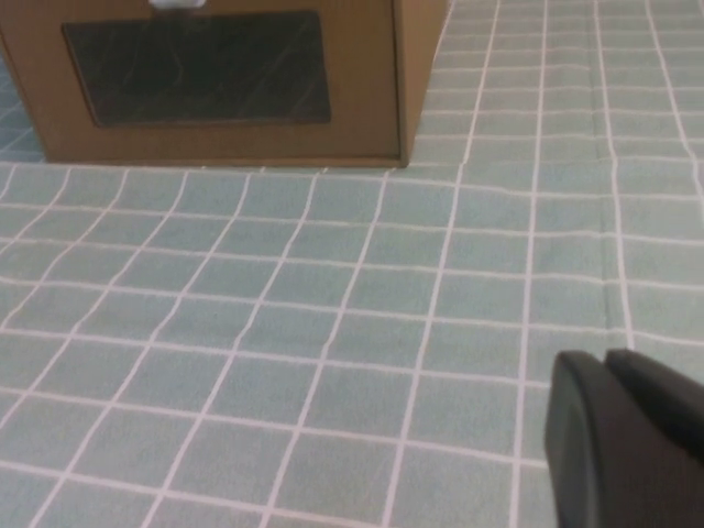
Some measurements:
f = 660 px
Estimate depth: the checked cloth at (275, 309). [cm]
Approximately 36.5 cm.
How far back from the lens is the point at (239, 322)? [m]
It's 0.360 m away.
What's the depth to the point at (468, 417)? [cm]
Approximately 29.4 cm.
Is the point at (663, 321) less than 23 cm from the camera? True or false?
false
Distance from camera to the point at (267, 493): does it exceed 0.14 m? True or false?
true
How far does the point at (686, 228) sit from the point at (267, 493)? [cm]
It comes to 27.3 cm.
